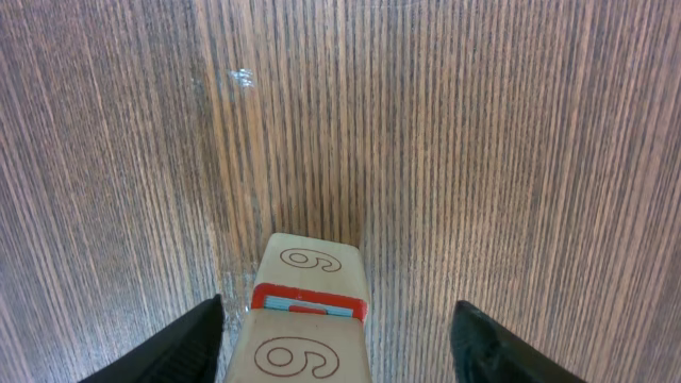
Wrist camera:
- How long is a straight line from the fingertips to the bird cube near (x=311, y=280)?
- approximately 1.5 centimeters
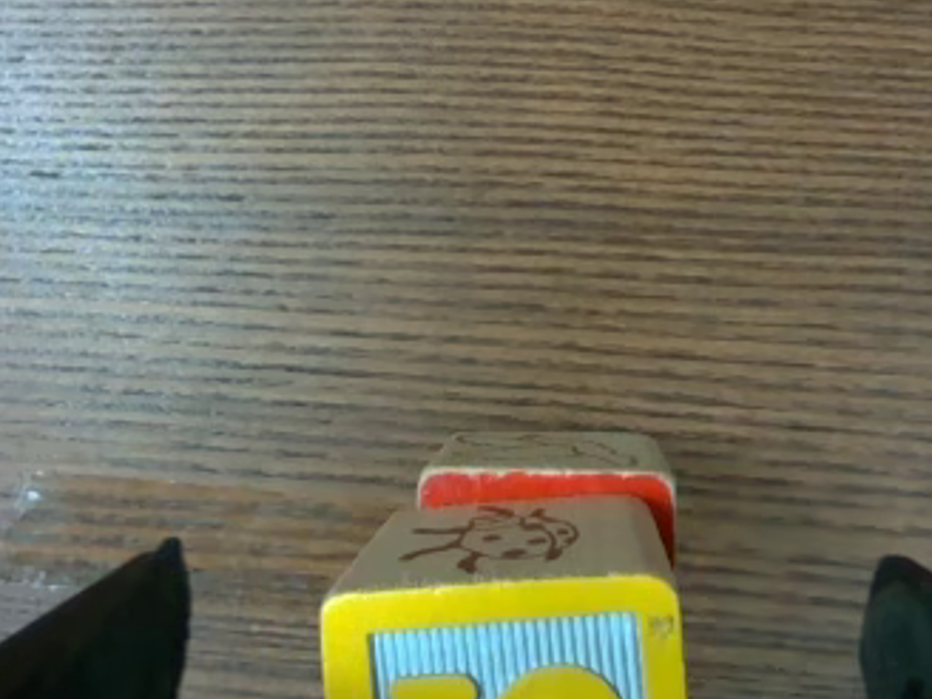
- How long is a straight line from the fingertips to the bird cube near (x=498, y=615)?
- approximately 2.0 centimeters
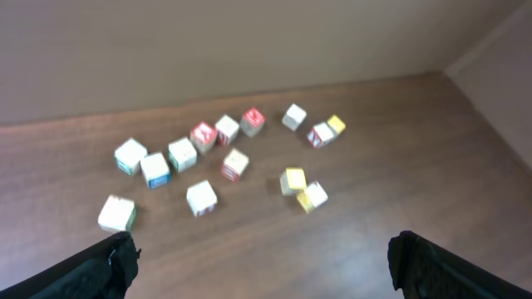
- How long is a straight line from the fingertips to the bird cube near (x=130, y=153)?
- approximately 32.2 centimeters
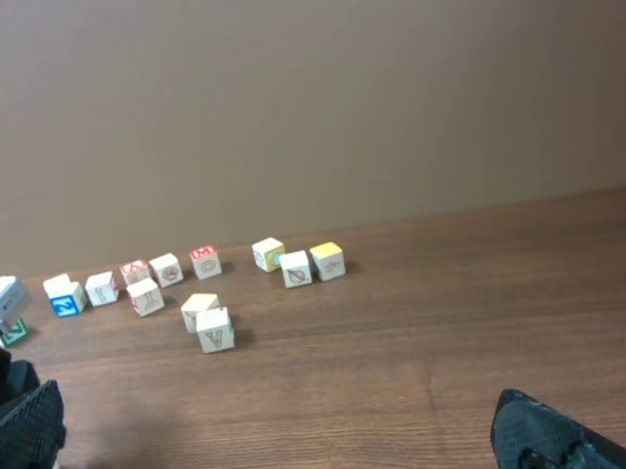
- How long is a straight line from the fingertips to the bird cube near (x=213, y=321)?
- approximately 33.8 centimeters
